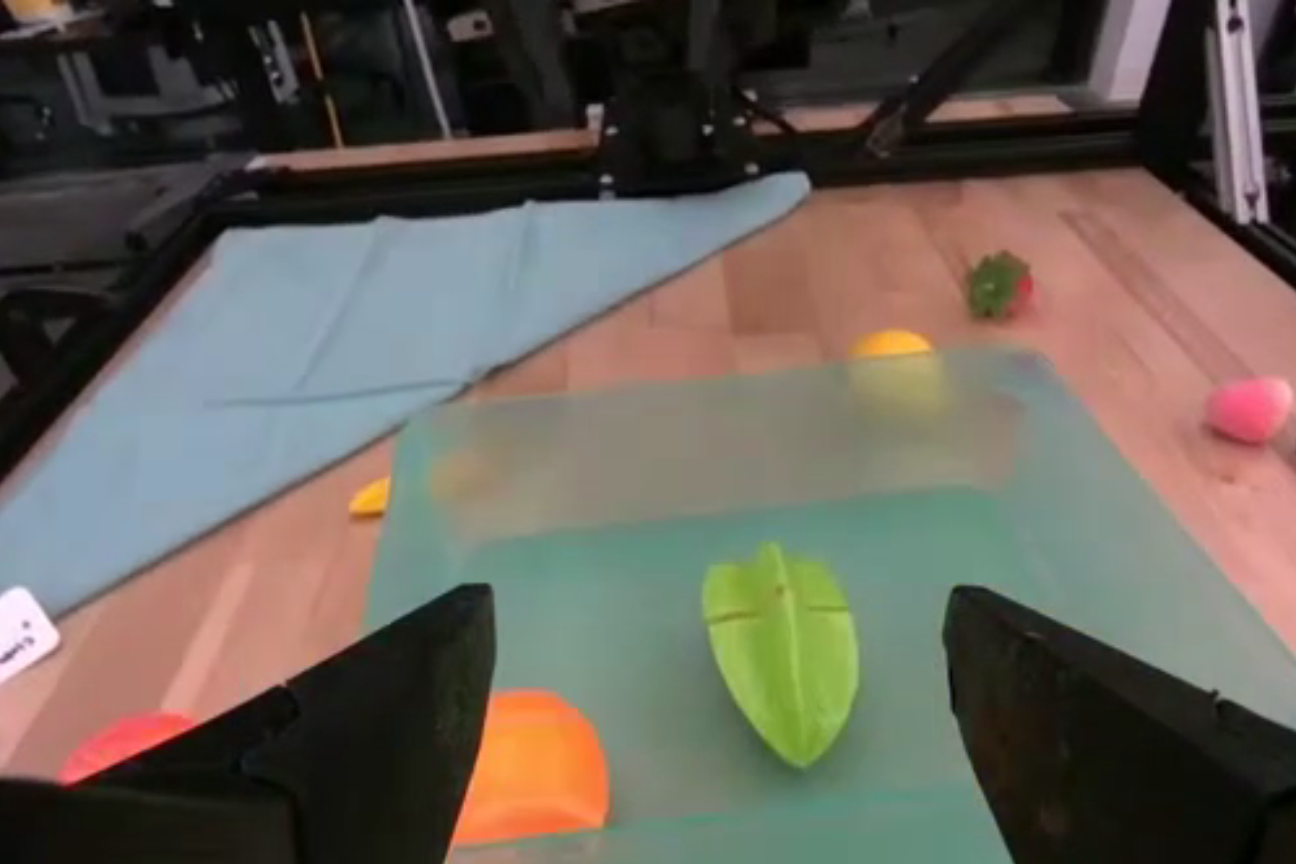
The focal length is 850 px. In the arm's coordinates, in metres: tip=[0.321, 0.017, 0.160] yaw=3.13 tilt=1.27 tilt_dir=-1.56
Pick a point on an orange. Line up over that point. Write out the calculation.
Orange: at (540, 792)
Spot straight below the gripper: below the image
Offset right in the image ≈ -0.050 m
Offset up in the image ≈ 0.053 m
Image right, in the arm's axes = (cos(yaw), sin(yaw)) = (cos(3.13), sin(3.13)) = (-1.000, 0.012)
Image up, in the arm's axes = (-sin(yaw), cos(yaw)) = (-0.012, -1.000)
Move = offset right · image right + offset up · image up = -0.050 · (-1.000, 0.012) + 0.053 · (-0.012, -1.000) = (0.049, -0.054) m
New position = tip + move = (0.321, 0.017) + (0.049, -0.054) = (0.370, -0.037) m
Length of the move = √(0.049² + (-0.054)²) = 0.073 m
Already lined up (within 0.02 m)? 0.073 ≥ 0.02, so no
